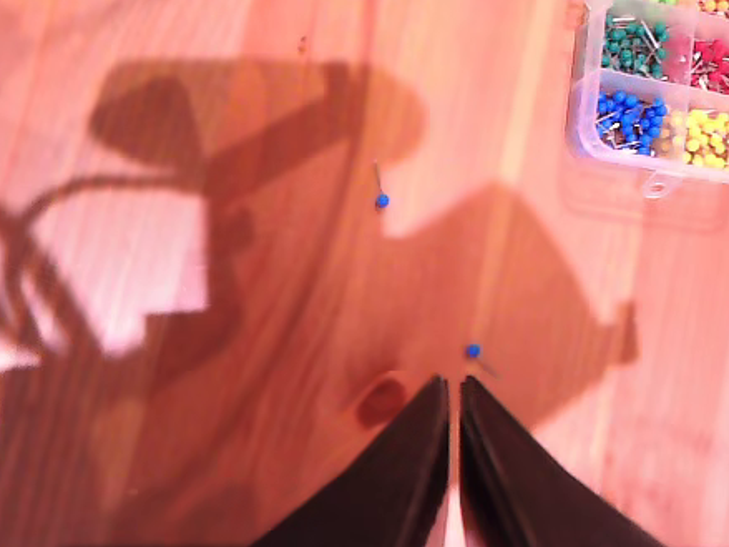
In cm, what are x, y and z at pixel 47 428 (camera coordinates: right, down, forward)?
(-8.4, 4.1, 21.3)

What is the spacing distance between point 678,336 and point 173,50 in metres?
0.181

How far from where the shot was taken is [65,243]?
0.708 feet

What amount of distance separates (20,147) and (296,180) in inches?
2.91

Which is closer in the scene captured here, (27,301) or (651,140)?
(27,301)

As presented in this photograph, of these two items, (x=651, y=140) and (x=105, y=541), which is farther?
(x=651, y=140)

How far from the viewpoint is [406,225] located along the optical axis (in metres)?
0.230

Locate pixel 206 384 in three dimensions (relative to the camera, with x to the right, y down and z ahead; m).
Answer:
(-0.044, 0.031, 0.220)

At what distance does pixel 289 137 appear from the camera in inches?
8.91

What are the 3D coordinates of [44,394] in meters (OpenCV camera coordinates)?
(-0.085, 0.032, 0.213)

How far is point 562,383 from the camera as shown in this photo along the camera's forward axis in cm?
23.5

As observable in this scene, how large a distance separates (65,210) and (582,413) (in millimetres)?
164

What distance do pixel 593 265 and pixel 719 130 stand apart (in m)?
0.063

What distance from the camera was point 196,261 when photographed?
0.221m

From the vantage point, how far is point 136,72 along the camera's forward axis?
0.724 feet

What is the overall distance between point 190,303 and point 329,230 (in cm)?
4.5

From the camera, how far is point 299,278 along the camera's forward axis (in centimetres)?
22.5

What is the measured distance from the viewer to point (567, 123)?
0.236 meters

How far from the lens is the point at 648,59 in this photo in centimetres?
23.8

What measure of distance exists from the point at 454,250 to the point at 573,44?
0.266 feet

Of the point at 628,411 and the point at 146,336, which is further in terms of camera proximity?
the point at 628,411
